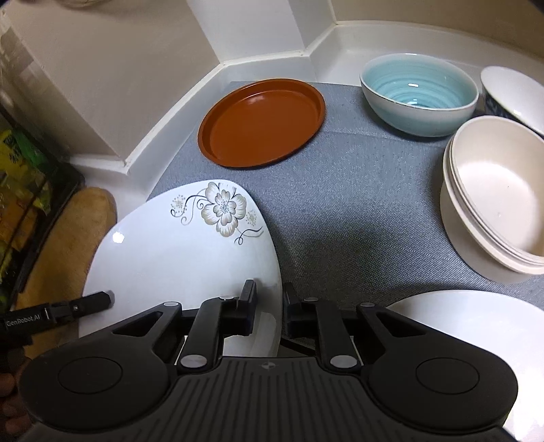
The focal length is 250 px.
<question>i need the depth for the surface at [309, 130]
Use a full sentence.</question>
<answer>The camera is separated from the surface at [309, 130] by 9.8 in.</answer>
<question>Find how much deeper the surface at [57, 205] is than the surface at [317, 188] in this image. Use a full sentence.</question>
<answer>The additional distance from the camera to the surface at [57, 205], beyond the surface at [317, 188], is 6.9 in.</answer>
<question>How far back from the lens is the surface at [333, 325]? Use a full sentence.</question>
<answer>The surface at [333, 325] lies at roughly 3.0 in from the camera.</answer>
